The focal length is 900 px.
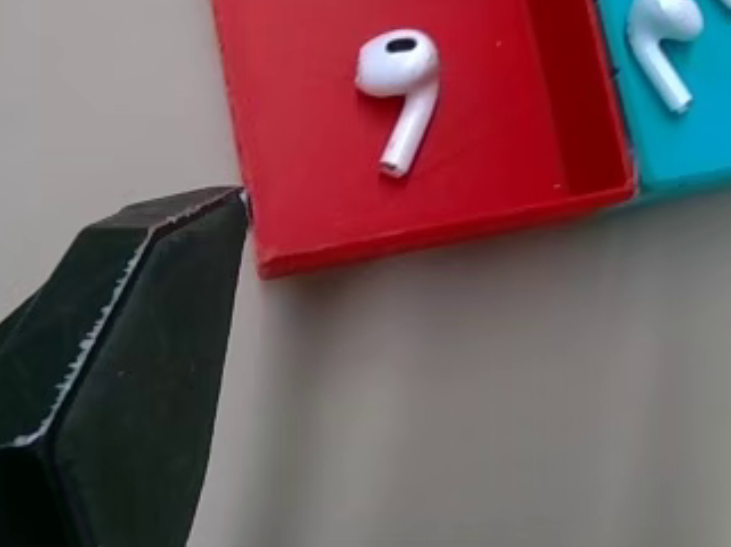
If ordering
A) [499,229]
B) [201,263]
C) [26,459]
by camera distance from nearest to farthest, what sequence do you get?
[26,459] < [201,263] < [499,229]

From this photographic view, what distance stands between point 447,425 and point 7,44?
0.388 ft

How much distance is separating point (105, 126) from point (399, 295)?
6.9 centimetres

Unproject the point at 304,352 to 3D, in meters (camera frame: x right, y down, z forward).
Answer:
(-0.012, 0.015, 0.187)

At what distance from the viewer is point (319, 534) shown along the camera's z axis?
184 mm

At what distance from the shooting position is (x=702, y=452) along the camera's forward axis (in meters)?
0.194

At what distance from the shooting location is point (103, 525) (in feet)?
0.222

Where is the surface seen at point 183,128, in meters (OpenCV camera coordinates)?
(-0.037, -0.030, 0.189)

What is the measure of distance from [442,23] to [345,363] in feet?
0.252

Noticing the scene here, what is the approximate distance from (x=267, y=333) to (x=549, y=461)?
0.064 metres

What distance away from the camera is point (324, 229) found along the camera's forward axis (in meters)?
0.188

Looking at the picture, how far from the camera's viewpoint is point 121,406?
2.77 inches

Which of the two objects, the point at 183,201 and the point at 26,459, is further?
the point at 183,201

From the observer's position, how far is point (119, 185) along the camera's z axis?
7.34 inches

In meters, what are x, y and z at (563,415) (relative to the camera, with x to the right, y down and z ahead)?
(0.042, 0.030, 0.192)

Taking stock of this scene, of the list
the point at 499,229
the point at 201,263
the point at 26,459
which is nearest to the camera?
the point at 26,459

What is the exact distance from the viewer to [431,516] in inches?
7.36

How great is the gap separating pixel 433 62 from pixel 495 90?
1.9 cm

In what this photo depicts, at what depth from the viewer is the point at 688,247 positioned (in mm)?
199

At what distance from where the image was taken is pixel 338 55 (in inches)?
7.57

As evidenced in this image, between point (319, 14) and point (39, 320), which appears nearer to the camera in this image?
point (39, 320)

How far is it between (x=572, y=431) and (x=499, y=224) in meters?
0.051

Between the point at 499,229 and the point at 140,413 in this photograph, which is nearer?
the point at 140,413
